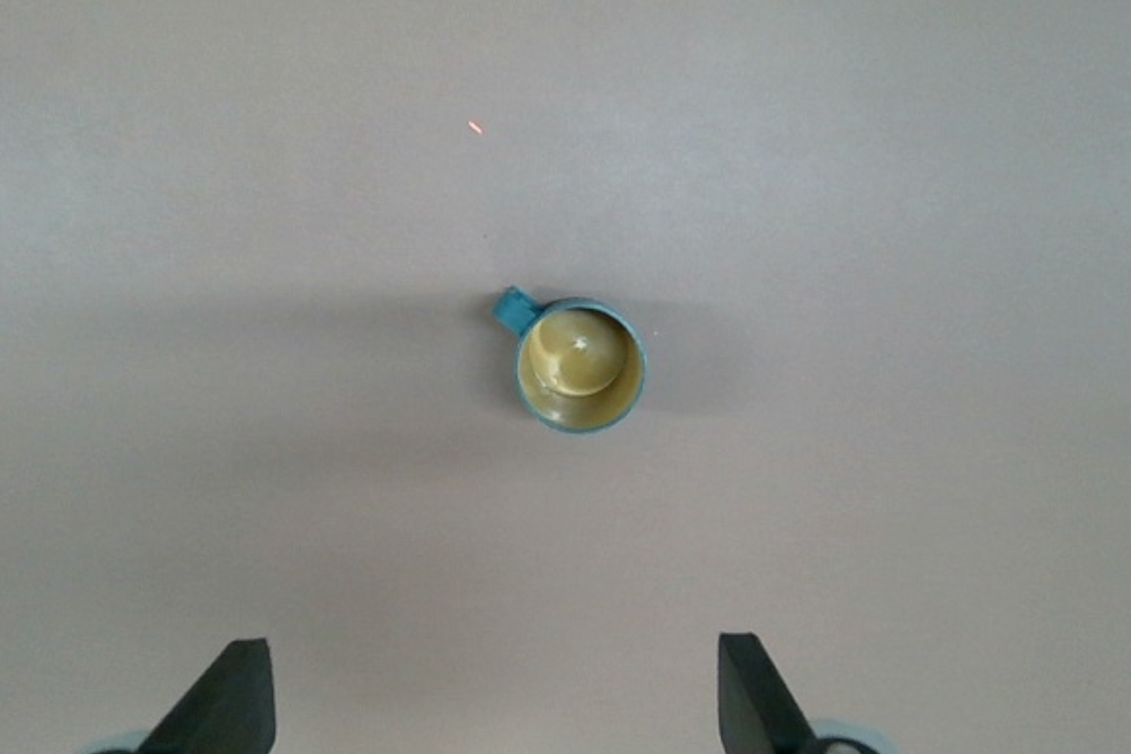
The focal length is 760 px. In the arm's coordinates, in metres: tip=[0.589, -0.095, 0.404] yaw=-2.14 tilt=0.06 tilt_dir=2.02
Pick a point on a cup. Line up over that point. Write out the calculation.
Cup: pixel (577, 352)
Going straight down, the gripper lands at: (543, 365)
Error right in the image ≈ 0.025 m
Error up in the image ≈ 0.009 m
Image right, in the arm's axes = (cos(yaw), sin(yaw)) = (cos(-2.14), sin(-2.14)) = (-0.539, -0.842)
Image up, in the arm's axes = (-sin(yaw), cos(yaw)) = (0.842, -0.539)
Move = error right × image right + error up × image up = 0.025 × (-0.539, -0.842) + 0.009 × (0.842, -0.539) = (-0.006, -0.026) m
Goal = tip + move = (0.589, -0.095) + (-0.006, -0.026) = (0.583, -0.121) m
Length of the move = √((-0.006)² + (-0.026)²) = 0.027 m
Already lined up (within 0.02 m)? 0.027 ≥ 0.02, so no
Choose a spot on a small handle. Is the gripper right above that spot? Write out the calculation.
Small handle: pixel (516, 311)
Going straight down, the gripper lands at: (543, 365)
Error right in the image ≈ -0.018 m
Error up in the image ≈ 0.041 m
Image right, in the arm's axes = (cos(yaw), sin(yaw)) = (cos(-2.14), sin(-2.14)) = (-0.539, -0.842)
Image up, in the arm's axes = (-sin(yaw), cos(yaw)) = (0.842, -0.539)
Move = error right × image right + error up × image up = -0.018 × (-0.539, -0.842) + 0.041 × (0.842, -0.539) = (0.044, -0.007) m
Goal = tip + move = (0.589, -0.095) + (0.044, -0.007) = (0.633, -0.102) m
Length of the move = √(0.044² + (-0.007)²) = 0.045 m
Lined up (within 0.02 m)? 0.045 ≥ 0.02, so no
